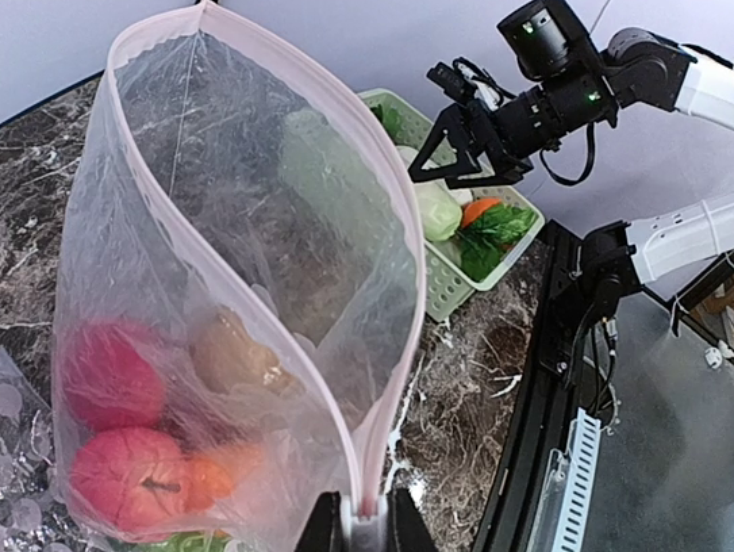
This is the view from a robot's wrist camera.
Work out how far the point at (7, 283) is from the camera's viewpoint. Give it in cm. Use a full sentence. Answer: The point at (7, 283) appears at a camera distance of 34 cm.
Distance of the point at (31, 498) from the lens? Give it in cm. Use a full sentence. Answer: From the lens, the point at (31, 498) is about 25 cm away.
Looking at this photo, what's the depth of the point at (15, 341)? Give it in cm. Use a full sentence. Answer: The depth of the point at (15, 341) is 32 cm.
